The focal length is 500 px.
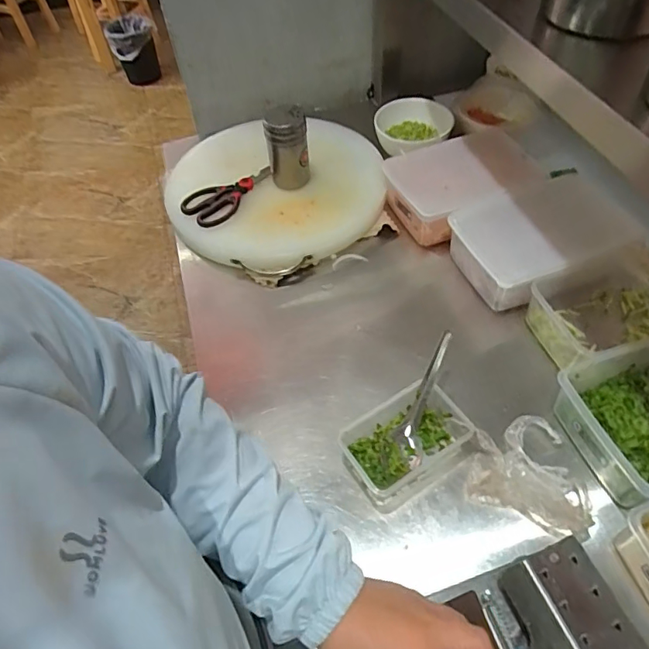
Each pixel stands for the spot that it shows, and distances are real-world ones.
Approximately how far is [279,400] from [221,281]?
23.0 cm

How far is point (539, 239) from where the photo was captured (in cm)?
63.9

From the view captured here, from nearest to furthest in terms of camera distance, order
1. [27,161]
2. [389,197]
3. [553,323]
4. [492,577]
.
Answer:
[492,577]
[553,323]
[389,197]
[27,161]

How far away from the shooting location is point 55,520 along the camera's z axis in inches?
7.60

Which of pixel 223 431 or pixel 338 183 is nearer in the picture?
pixel 223 431

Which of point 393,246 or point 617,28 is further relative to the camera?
point 393,246

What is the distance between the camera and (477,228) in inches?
26.78

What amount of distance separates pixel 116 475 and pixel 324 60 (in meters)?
1.003

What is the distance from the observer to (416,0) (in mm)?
869

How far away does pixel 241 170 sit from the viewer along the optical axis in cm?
83.6

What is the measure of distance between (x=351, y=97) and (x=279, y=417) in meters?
0.721

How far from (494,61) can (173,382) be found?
100.0cm

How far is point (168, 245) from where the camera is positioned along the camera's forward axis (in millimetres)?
2013

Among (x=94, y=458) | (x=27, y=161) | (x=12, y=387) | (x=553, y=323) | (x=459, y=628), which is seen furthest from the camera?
(x=27, y=161)

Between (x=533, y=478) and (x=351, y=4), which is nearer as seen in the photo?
(x=533, y=478)

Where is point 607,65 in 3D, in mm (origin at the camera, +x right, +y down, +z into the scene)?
(321, -294, 561)

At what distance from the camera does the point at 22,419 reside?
0.198 meters

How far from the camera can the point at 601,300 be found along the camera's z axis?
2.237 feet

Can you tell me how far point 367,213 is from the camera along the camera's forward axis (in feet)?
2.570

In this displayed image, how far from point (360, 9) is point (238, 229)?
0.489 meters

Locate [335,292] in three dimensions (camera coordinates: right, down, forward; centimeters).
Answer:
(1.7, -4.9, 74.8)

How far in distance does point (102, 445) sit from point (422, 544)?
0.387 meters

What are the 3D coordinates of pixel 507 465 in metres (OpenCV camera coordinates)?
(0.203, 0.157, 0.549)
